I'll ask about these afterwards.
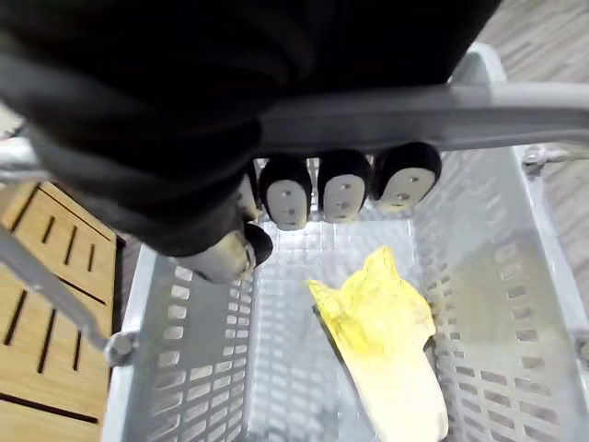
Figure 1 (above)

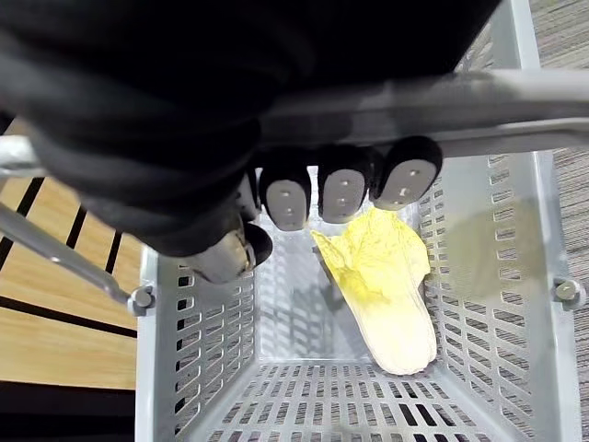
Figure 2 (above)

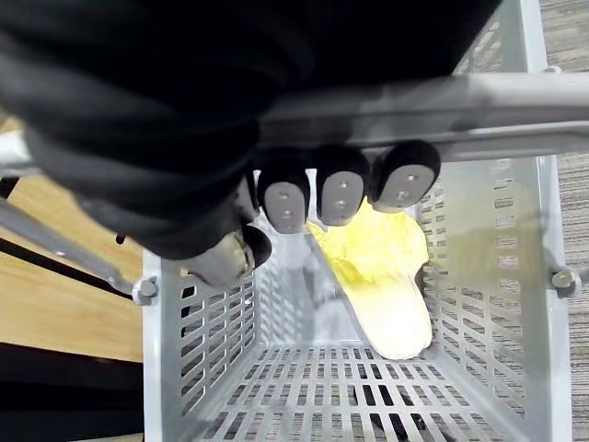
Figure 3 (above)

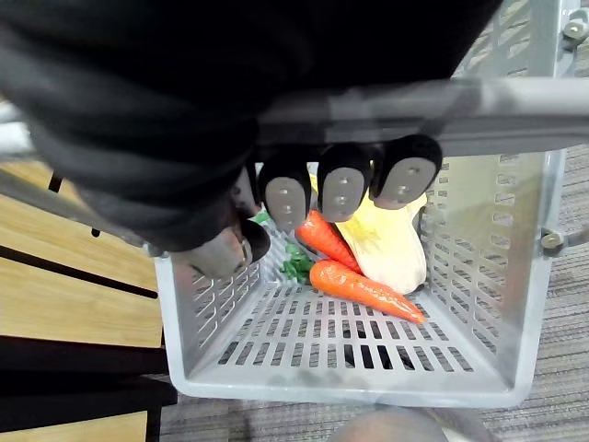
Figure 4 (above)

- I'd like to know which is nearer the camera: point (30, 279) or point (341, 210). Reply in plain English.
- Point (341, 210), by the look of it.
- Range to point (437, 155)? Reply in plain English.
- That's 7.7 cm.
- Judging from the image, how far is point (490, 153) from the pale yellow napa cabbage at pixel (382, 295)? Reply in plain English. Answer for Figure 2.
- approx 22.9 cm
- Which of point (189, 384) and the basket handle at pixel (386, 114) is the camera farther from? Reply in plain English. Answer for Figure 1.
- I think point (189, 384).
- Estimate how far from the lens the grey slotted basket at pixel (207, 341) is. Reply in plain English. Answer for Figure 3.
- The grey slotted basket at pixel (207, 341) sits about 23.6 cm away.
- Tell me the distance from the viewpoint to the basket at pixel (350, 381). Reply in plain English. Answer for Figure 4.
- Around 22.5 cm.
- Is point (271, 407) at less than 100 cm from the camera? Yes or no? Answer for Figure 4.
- Yes.
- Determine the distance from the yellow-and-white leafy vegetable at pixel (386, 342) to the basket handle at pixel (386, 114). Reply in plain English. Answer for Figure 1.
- roughly 27.2 cm
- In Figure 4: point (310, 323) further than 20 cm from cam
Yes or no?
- Yes.
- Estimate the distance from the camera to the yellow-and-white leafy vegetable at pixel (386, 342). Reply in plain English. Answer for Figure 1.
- About 28.7 cm.
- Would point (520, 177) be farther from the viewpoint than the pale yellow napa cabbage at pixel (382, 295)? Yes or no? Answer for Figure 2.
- No.
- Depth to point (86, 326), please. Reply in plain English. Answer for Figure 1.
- Close to 16.6 cm.
